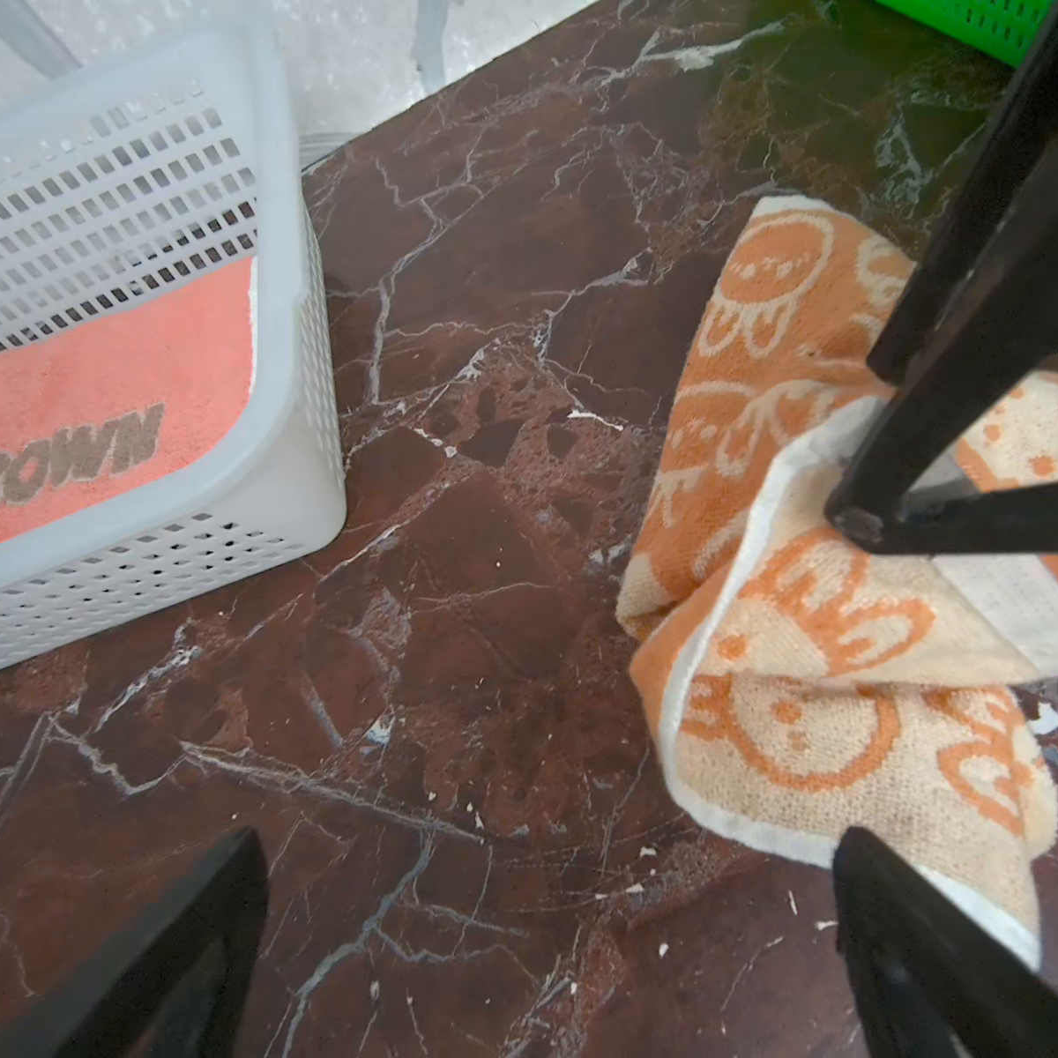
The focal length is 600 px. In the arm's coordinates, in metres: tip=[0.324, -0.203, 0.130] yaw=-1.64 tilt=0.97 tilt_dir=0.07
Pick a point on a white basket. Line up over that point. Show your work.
White basket: at (126, 182)
Going straight down, the gripper lands at: (618, 866)
Offset right in the picture ≈ -0.237 m
Offset up in the picture ≈ 0.306 m
Picture right, in the arm's axes = (cos(yaw), sin(yaw)) = (cos(-1.64), sin(-1.64)) = (-0.069, -0.998)
Picture up, in the arm's axes = (-sin(yaw), cos(yaw)) = (0.998, -0.069)
Move = offset right × picture right + offset up × picture up = -0.237 × (-0.069, -0.998) + 0.306 × (0.998, -0.069) = (0.322, 0.215) m
Goal = tip + move = (0.324, -0.203) + (0.322, 0.215) = (0.646, 0.012) m
Length of the move = √(0.322² + 0.215²) = 0.387 m
Lined up to begin with (within 0.02 m)? 0.387 ≥ 0.02, so no
